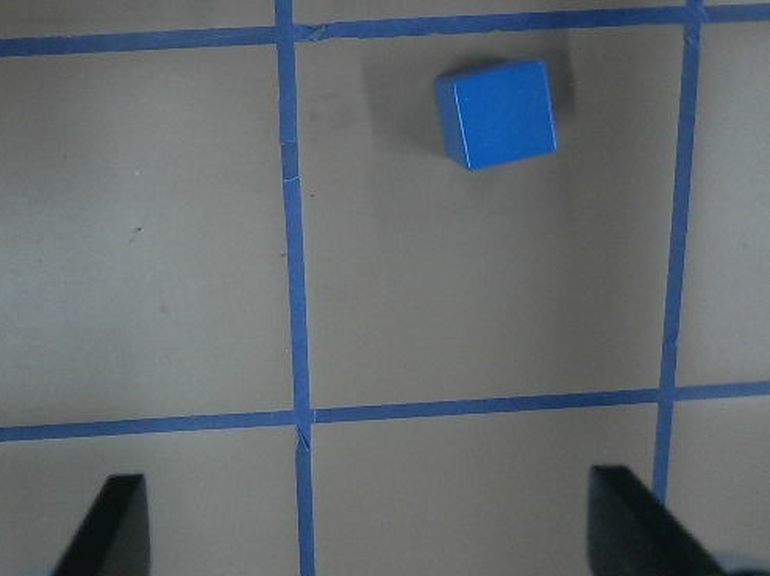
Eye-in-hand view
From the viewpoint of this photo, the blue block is 38.0 cm away.
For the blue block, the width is 5.9 cm.
